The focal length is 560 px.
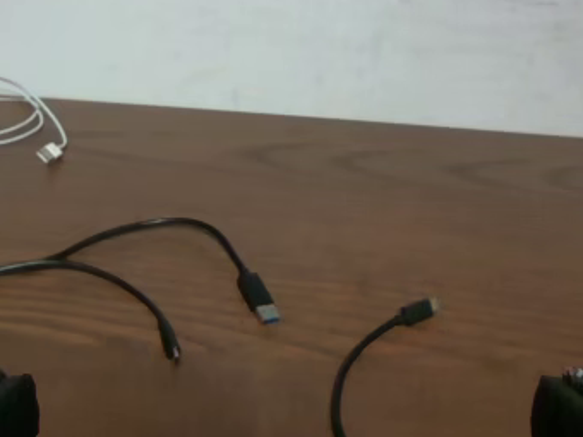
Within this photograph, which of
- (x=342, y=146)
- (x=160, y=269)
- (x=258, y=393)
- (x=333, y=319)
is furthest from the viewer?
(x=342, y=146)

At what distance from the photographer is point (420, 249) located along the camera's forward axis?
42.0 cm

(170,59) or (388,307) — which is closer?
(388,307)

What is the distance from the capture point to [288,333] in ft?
1.107

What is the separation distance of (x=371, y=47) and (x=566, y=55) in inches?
8.01

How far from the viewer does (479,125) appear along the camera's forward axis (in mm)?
614

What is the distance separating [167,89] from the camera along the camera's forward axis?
60.0 cm

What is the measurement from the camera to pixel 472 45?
0.568m

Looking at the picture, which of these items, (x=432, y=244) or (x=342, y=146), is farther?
(x=342, y=146)

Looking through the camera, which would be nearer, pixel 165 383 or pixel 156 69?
pixel 165 383

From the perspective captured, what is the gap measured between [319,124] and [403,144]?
0.093 m

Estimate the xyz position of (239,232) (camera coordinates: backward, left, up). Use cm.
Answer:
(-42.1, 3.9, -1.0)

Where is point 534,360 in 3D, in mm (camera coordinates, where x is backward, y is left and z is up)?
(-332, -144, -84)

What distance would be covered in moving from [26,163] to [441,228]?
35.6cm

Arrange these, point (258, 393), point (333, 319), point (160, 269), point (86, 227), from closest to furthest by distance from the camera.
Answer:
point (258, 393), point (333, 319), point (160, 269), point (86, 227)

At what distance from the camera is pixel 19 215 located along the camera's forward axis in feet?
1.367

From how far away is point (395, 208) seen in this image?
0.467 m

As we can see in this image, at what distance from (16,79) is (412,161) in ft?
1.413

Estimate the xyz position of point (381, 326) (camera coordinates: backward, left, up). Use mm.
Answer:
(-344, -55, -66)

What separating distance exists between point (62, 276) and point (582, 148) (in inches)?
20.79

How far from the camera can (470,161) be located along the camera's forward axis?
0.548 m

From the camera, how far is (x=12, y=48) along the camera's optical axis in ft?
1.902

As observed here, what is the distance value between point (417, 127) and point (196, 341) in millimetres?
382
